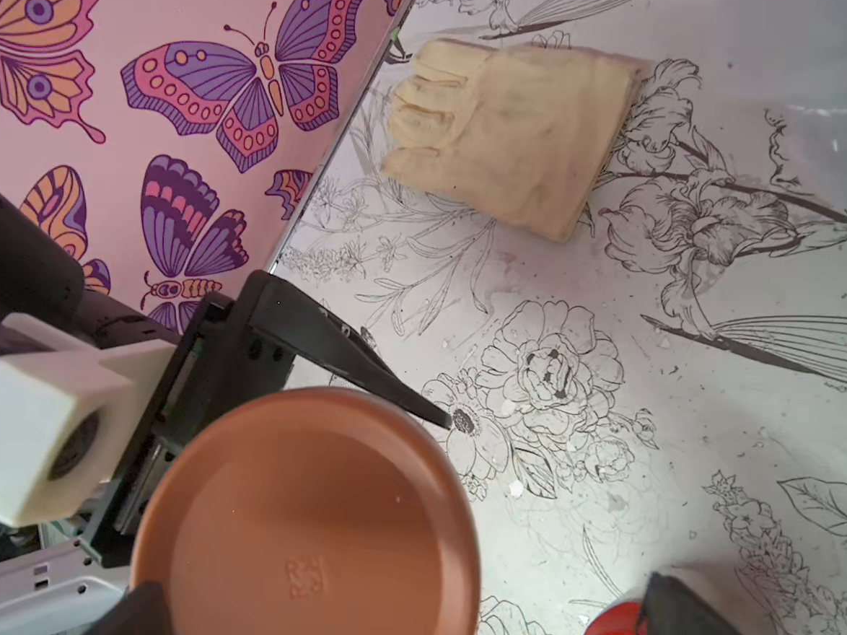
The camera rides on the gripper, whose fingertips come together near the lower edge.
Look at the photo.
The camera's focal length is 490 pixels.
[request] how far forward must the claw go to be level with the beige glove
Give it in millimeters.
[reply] about 391 mm
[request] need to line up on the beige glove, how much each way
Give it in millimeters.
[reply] 84 mm right, then 52 mm up
